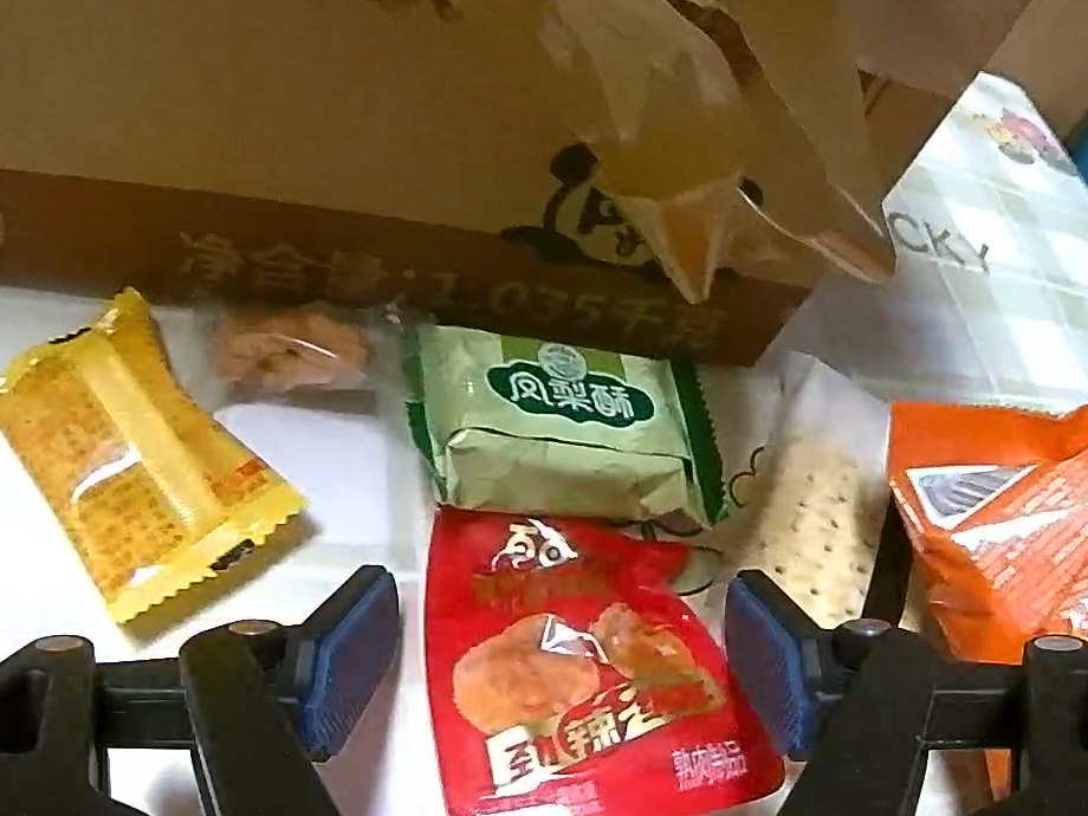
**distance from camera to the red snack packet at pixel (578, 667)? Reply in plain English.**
Around 6.2 inches.

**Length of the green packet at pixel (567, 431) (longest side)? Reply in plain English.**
Probably 2.7 inches.

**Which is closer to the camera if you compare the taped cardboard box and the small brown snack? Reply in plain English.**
I'd say the taped cardboard box.

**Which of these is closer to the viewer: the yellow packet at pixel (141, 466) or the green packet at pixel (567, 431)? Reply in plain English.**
Should be the yellow packet.

